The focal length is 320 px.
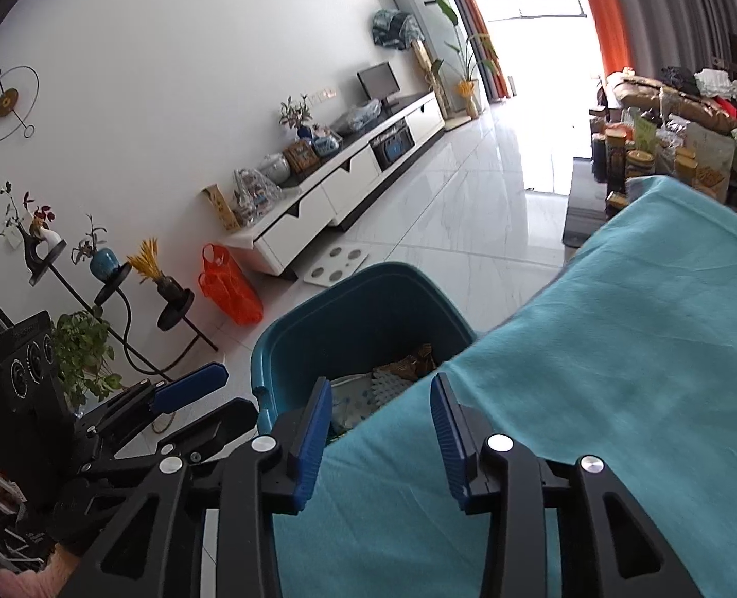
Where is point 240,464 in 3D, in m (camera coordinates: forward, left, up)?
(0.067, 0.033, -0.041)

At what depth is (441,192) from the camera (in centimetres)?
176.5

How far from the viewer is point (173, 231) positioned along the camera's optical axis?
1422 millimetres

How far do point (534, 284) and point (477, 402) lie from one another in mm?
1084

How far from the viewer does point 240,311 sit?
1.46 meters

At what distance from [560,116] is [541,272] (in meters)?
2.00

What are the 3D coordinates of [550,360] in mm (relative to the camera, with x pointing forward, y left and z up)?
(129, -85, -28)

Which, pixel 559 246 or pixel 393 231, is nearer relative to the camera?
pixel 559 246

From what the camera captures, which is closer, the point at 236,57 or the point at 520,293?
the point at 520,293

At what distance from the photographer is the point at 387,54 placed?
7.309 feet

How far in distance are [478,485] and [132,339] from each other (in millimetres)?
1708

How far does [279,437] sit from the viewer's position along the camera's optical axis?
8.3 cm

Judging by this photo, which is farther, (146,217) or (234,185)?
(234,185)

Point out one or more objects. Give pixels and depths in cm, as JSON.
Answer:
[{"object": "bin", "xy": [357, 312], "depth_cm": 34.2}, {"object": "cloth", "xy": [609, 363], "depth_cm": 11.4}]

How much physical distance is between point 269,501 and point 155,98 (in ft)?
6.29

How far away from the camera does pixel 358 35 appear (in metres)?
1.96

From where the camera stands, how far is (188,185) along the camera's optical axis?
1433 millimetres

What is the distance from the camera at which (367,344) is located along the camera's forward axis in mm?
361
